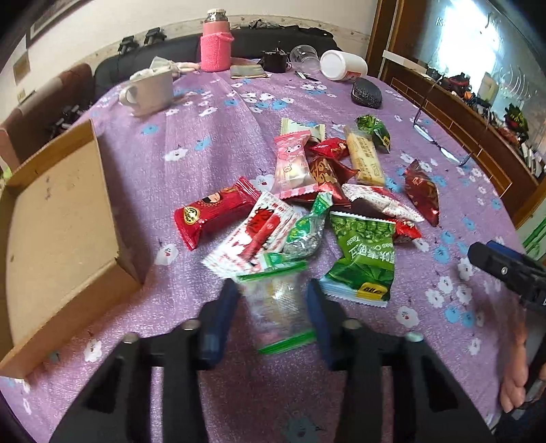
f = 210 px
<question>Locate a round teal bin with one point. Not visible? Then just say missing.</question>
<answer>missing</answer>
<question>how far away is the red-and-white packet at column 255, row 234 from the camera in this shot
Not visible? Then just say missing.</question>
<answer>The distance from the camera to the red-and-white packet at column 255, row 234 comes out to 13.9 cm.</answer>
<question>What distance is the spot at column 363, row 313 from the camera at?</question>
<answer>The spot at column 363, row 313 sits 12.2 cm from the camera.</answer>
